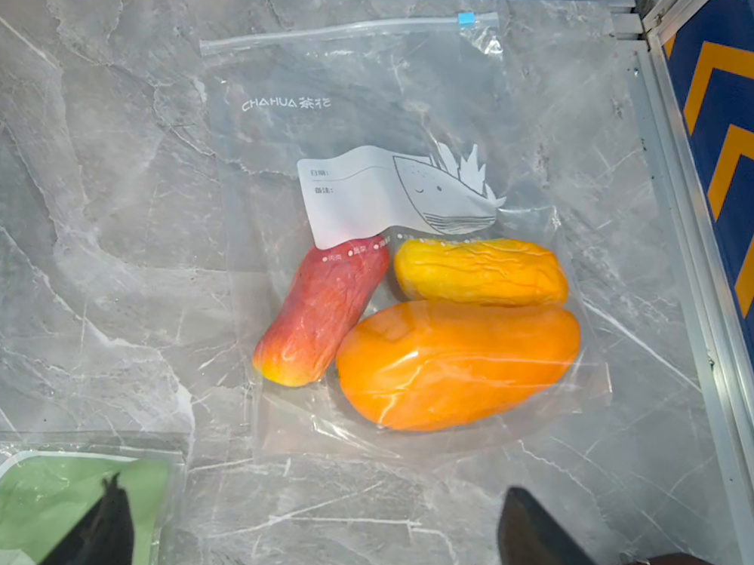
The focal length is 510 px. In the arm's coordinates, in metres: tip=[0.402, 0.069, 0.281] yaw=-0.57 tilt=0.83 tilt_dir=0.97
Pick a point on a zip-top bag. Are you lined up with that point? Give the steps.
Zip-top bag: pixel (391, 98)
Going straight down, the gripper lands at: (303, 457)
Gap right in the picture ≈ 0.070 m
Gap up in the picture ≈ 0.268 m
Picture right, in the arm's axes = (cos(yaw), sin(yaw)) = (cos(-0.57), sin(-0.57)) = (0.842, -0.540)
Picture up, in the arm's axes = (-sin(yaw), cos(yaw)) = (0.540, 0.842)
Move = gap right × picture right + gap up × picture up = 0.070 × (0.842, -0.540) + 0.268 × (0.540, 0.842) = (0.204, 0.188) m
New position = tip + move = (0.402, 0.069) + (0.204, 0.188) = (0.606, 0.257) m
Distance to move = √(0.204² + 0.188²) = 0.277 m
Lined up (within 0.02 m)? 0.277 ≥ 0.02, so no
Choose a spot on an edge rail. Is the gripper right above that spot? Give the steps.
Edge rail: pixel (693, 254)
Going straight down, the gripper lands at: (303, 457)
Gap right in the picture ≈ 0.318 m
Gap up in the picture ≈ 0.145 m
Picture right, in the arm's axes = (cos(yaw), sin(yaw)) = (cos(-0.57), sin(-0.57)) = (0.842, -0.540)
Picture up, in the arm's axes = (-sin(yaw), cos(yaw)) = (0.540, 0.842)
Move = gap right × picture right + gap up × picture up = 0.318 × (0.842, -0.540) + 0.145 × (0.540, 0.842) = (0.346, -0.050) m
New position = tip + move = (0.402, 0.069) + (0.346, -0.050) = (0.748, 0.019) m
Distance to move = √(0.346² + (-0.050)²) = 0.350 m
Lined up (within 0.02 m)? 0.350 ≥ 0.02, so no
